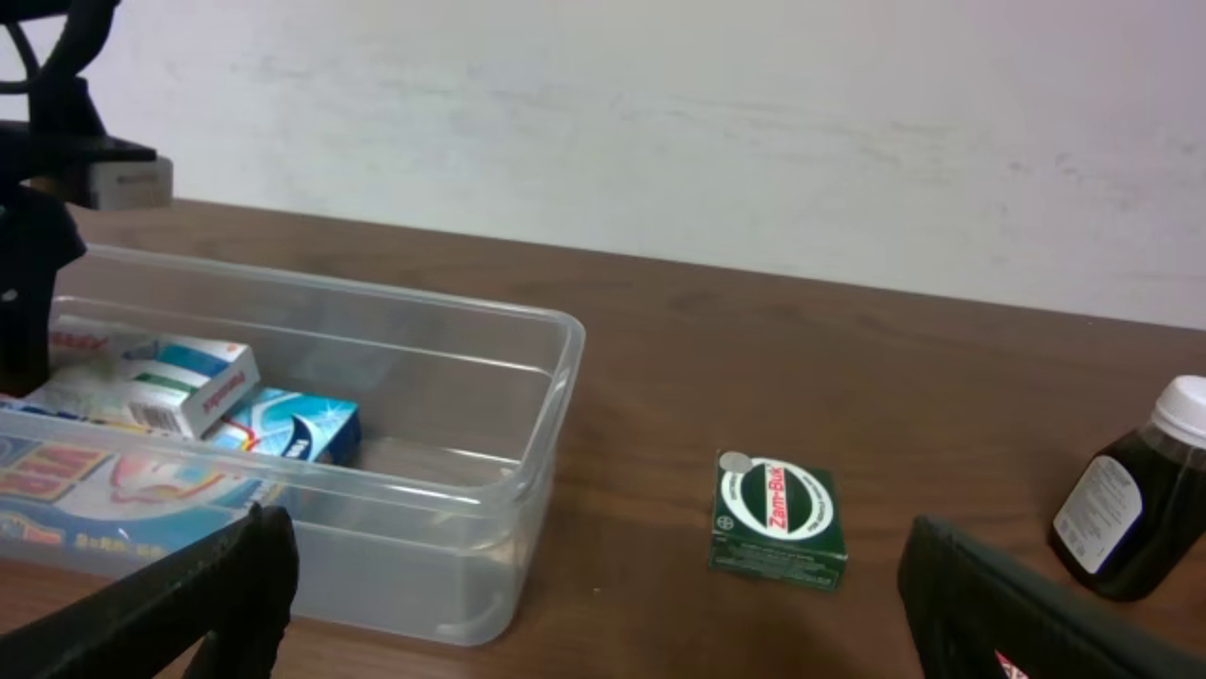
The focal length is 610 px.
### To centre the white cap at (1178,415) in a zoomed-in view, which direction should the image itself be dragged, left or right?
Left.

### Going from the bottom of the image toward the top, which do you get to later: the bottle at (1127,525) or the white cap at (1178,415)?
The white cap.

